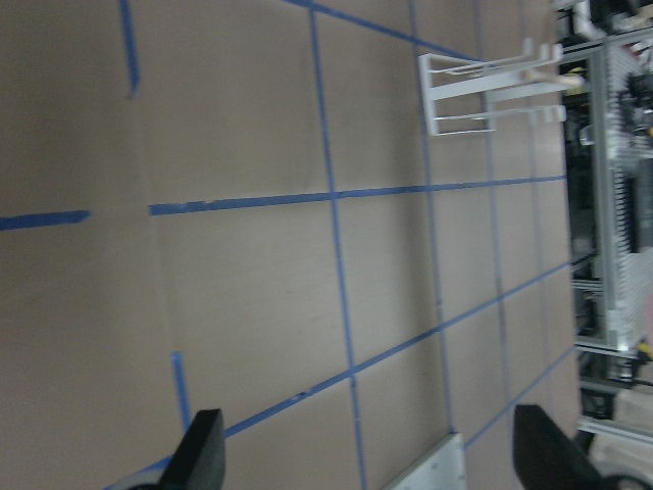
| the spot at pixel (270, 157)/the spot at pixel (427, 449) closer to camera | The spot at pixel (270, 157) |
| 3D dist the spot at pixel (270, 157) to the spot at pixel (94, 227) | 21.0 cm |
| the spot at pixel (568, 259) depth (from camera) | 132.3 cm |
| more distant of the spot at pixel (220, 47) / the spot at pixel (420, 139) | The spot at pixel (420, 139) |
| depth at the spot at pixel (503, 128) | 100.5 cm |
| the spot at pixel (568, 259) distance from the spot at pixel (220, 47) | 116.9 cm |
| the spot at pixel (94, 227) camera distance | 39.9 cm |
